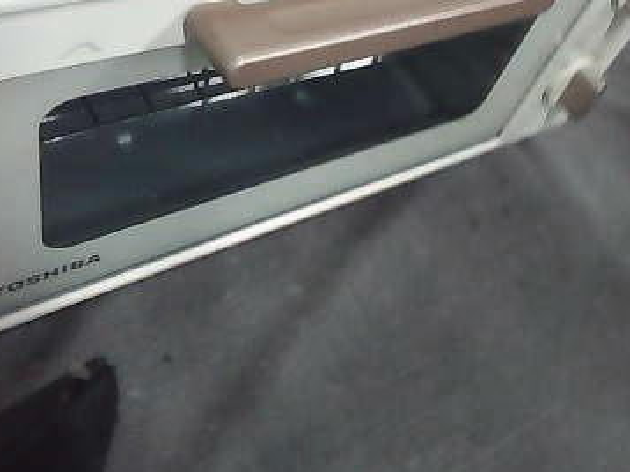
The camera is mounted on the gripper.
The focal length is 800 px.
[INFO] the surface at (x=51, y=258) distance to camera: 32.1 cm
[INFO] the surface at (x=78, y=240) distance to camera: 32.2 cm
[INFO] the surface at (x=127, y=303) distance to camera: 38.9 cm
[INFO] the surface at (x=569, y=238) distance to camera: 47.9 cm
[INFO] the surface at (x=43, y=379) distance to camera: 36.2 cm
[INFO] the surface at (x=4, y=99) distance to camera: 23.3 cm
